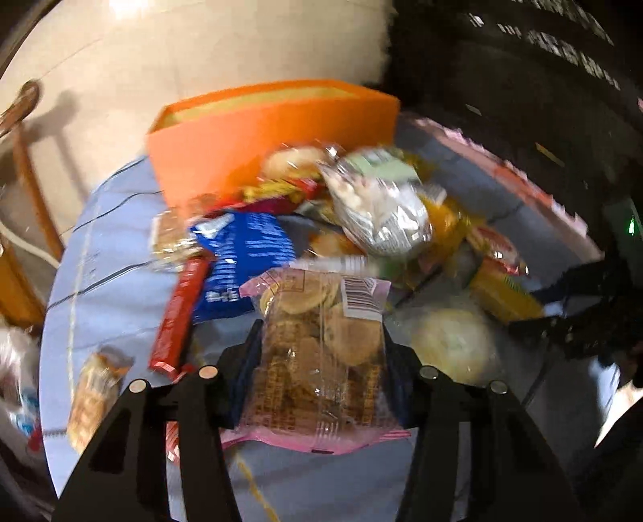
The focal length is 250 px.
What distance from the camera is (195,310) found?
0.545 ft

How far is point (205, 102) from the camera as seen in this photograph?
1.136 feet

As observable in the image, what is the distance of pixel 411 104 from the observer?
50.1 cm

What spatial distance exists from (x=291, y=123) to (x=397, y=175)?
14.6 centimetres

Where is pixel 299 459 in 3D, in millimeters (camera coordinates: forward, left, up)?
(122, 12, -123)

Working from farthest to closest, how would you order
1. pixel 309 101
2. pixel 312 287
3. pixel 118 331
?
pixel 309 101, pixel 118 331, pixel 312 287

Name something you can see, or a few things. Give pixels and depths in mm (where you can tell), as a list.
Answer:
- clear pink-edged cookie pack [317, 353]
- orange box [257, 133]: 250 mm
- blue pack [245, 261]: 181 mm

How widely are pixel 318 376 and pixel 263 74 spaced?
0.562 metres

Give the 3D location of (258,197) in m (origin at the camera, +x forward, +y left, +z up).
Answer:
(0.207, 0.053, 0.059)

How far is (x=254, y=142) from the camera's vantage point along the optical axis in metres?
0.257

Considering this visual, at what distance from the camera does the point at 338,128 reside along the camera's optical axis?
0.951 feet

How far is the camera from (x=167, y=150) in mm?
214

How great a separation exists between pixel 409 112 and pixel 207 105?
481 mm

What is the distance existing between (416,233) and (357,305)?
96 millimetres

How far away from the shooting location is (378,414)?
0.073 m

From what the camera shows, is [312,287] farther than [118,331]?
No

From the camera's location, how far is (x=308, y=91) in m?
0.417

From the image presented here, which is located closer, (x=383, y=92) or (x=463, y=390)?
(x=463, y=390)
